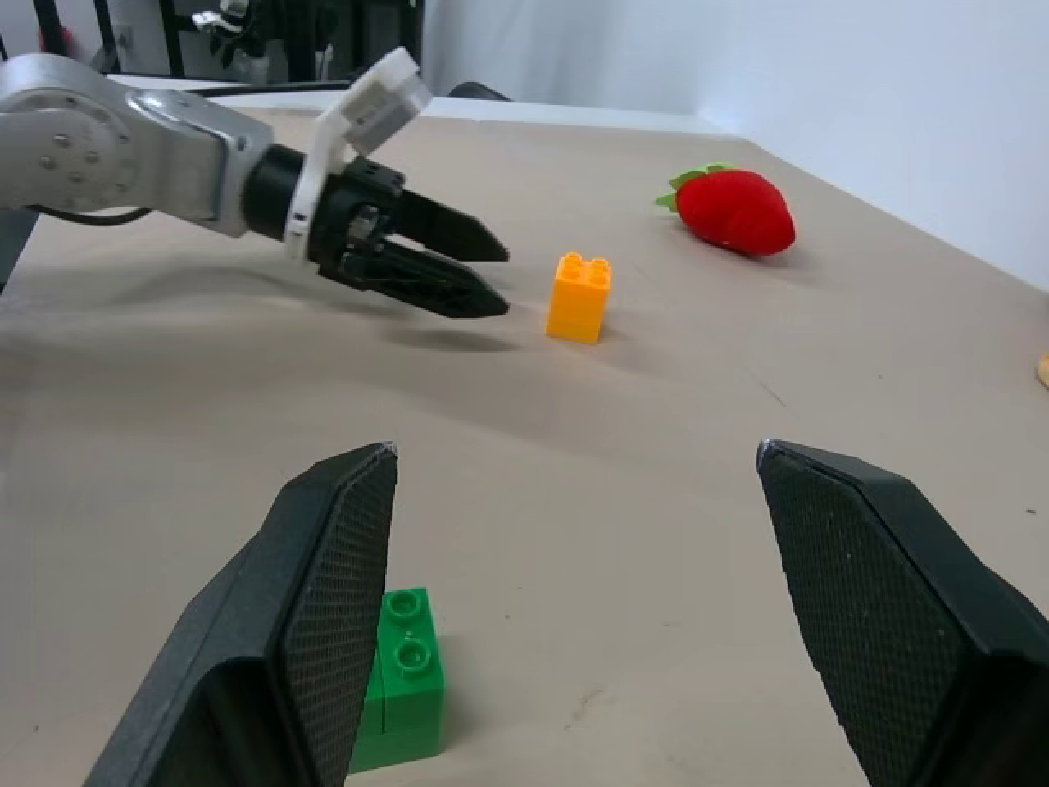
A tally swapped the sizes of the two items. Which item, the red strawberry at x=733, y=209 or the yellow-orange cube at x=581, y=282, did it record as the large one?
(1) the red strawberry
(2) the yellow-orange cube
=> (2)
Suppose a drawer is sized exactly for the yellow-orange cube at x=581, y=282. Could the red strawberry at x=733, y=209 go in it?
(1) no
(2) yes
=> (1)
